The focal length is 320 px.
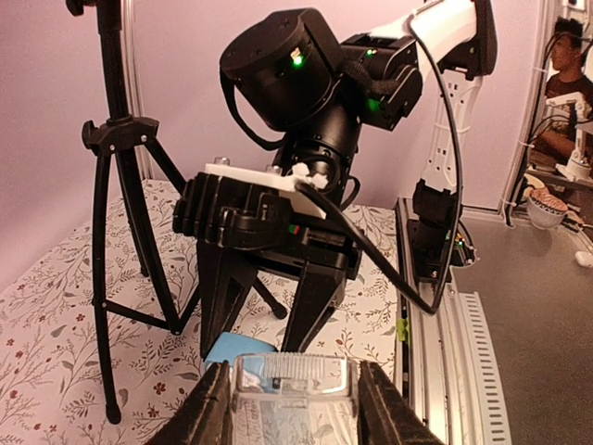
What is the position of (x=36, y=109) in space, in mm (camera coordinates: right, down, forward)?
(-535, -225, 480)

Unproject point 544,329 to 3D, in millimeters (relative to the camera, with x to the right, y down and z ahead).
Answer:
(413, 184, 385)

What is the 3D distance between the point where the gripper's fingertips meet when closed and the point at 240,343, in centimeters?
9.3

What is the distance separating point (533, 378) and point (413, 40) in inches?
17.79

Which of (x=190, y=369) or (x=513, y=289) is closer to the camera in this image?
(x=190, y=369)

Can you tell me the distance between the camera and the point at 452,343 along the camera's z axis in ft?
1.275

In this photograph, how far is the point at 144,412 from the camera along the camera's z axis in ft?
0.979

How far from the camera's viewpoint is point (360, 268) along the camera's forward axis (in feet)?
1.774

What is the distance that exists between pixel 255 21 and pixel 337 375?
73.7cm

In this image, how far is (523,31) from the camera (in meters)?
0.488

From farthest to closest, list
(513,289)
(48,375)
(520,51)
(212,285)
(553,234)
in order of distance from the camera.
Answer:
1. (553,234)
2. (520,51)
3. (513,289)
4. (48,375)
5. (212,285)

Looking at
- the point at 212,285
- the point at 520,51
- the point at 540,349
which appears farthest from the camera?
the point at 520,51

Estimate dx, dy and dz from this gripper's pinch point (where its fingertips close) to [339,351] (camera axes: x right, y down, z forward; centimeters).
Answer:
(6.0, 12.5, 29.7)

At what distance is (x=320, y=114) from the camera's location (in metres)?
0.202

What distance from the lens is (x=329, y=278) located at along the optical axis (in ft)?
0.542

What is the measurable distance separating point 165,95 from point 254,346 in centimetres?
79.0

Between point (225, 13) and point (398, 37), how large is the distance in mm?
558

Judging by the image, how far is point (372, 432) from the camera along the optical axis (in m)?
0.073

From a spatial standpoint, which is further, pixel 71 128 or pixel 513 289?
pixel 71 128

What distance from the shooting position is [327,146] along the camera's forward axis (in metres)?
0.209

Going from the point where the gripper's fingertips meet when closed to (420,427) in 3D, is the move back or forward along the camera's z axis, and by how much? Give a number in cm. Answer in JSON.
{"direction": "back", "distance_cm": 3.7}

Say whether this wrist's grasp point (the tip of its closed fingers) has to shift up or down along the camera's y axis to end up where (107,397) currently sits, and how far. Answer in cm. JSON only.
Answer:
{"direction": "down", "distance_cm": 14.7}

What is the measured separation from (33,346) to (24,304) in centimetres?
11.5

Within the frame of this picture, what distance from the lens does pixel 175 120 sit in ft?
2.632

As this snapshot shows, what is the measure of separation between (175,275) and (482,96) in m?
0.737

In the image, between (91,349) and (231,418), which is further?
(91,349)

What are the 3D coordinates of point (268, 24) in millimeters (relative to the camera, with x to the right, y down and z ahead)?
(-16, -124, 177)
